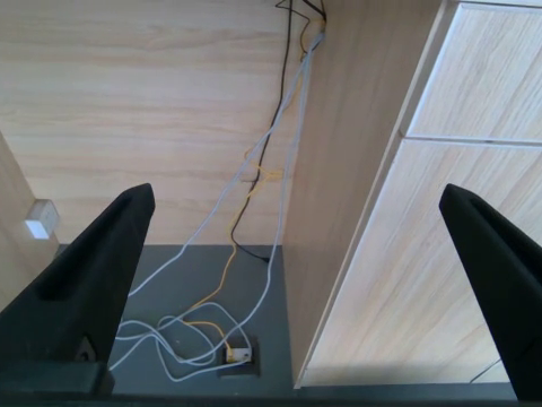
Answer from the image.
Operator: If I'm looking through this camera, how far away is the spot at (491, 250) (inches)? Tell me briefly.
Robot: The spot at (491, 250) is at a depth of 3.8 in.
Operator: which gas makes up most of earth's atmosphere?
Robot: nitrogen
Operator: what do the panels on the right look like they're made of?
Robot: light wood or wood-look laminate
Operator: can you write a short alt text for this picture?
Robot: tangled cables hang down a wood-look panel to a dark floor, with a gripper's black fingers on either side.
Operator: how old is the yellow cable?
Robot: can't tell its age just from the photo.
